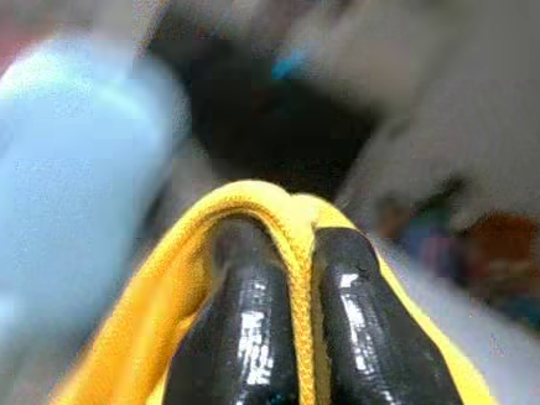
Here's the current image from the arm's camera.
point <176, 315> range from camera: 9.9 cm
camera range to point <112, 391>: 10.5 cm
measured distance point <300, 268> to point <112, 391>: 5.7 cm
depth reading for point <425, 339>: 6.4 cm
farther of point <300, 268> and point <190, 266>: point <190, 266>
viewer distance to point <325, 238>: 8.0 cm
